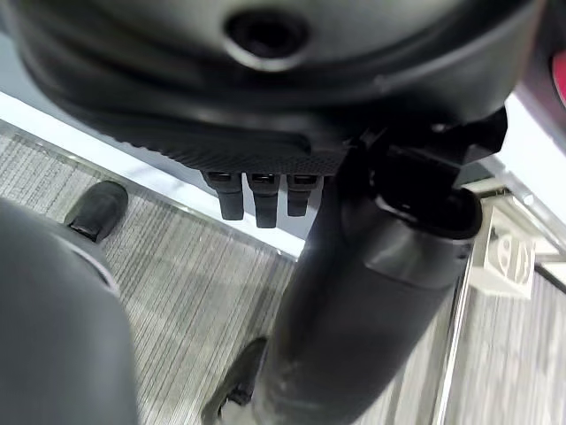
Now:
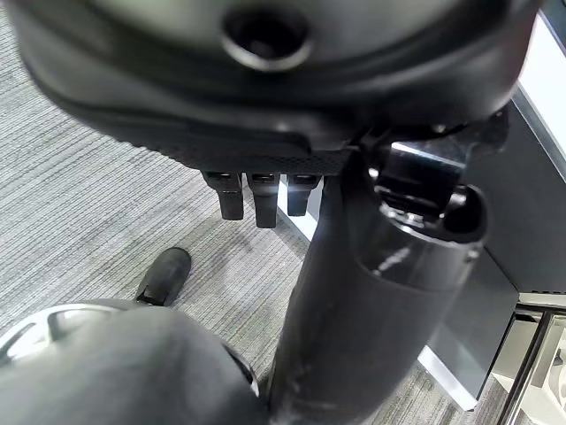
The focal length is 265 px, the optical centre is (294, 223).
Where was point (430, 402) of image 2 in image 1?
hidden
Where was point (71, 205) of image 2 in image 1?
out of view
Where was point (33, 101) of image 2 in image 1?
out of view
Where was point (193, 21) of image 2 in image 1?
on the gripper
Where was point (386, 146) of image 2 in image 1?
on the gripper
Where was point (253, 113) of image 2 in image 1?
on the gripper
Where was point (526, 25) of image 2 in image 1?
on the gripper
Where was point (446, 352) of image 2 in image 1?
hidden
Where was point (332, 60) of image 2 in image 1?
on the gripper
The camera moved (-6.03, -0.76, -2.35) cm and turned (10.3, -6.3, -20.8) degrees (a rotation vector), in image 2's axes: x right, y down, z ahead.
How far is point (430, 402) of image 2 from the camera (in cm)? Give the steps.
Same point in image 1: hidden, so can't triangulate
Depth by eye ≈ 78.3 cm
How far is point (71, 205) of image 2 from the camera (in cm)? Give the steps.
Same point in image 1: out of view, so can't triangulate
Depth by eye ≈ 52.0 cm
